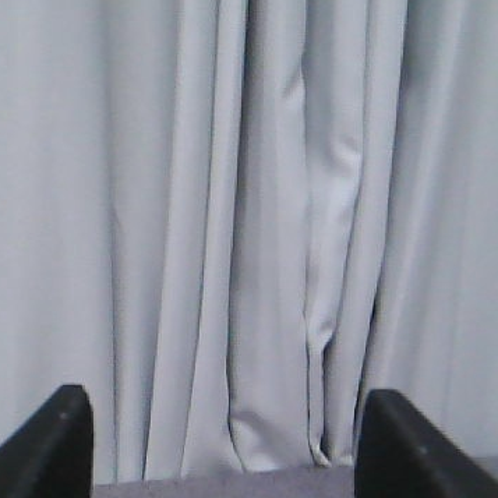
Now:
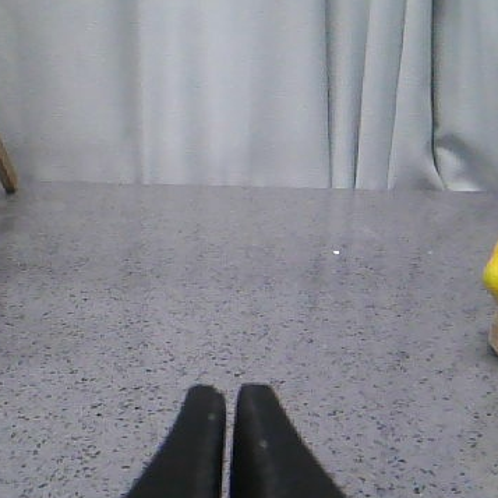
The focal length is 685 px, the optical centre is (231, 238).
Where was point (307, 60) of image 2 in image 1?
[90, 341]
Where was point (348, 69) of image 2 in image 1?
[137, 345]
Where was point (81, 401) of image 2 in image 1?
out of view
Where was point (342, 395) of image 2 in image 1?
out of view
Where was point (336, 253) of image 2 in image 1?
out of view
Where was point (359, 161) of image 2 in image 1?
[149, 448]
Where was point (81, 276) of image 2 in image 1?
out of view
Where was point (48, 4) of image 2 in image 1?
out of view
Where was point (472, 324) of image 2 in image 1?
out of view
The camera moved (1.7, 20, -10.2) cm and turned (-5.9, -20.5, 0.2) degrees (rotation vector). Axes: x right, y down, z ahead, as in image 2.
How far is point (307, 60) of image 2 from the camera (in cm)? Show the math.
Match in image 1: (90, 341)
Lens distortion: small
Without the rotation = (90, 341) rotated by (5.9, 20.5, -0.2) degrees = (339, 268)
Disparity in y = 268 - 60 = 208 px
Pixels from centre = 268 - 238 = 30 px
Depth = (focal length * move down - pixels from centre * move ahead) / disparity = (685 * 20 - 30 * (-10.2)) / 208 = (13700 - (-306)) / 208 = 14006 / 208 = 67.3 cm
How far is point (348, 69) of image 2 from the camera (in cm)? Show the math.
Match in image 1: (137, 345)
Lens distortion: small
Without the rotation = (137, 345) rotated by (5.9, 20.5, -0.2) degrees = (385, 274)
Disparity in y = 274 - 69 = 205 px
Pixels from centre = 274 - 238 = 36 px
Depth = (focal length * move down - pixels from centre * move ahead) / disparity = (685 * 20 - 36 * (-10.2)) / 205 = (13700 - (-367.2)) / 205 = 14067.2 / 205 = 68.6 cm
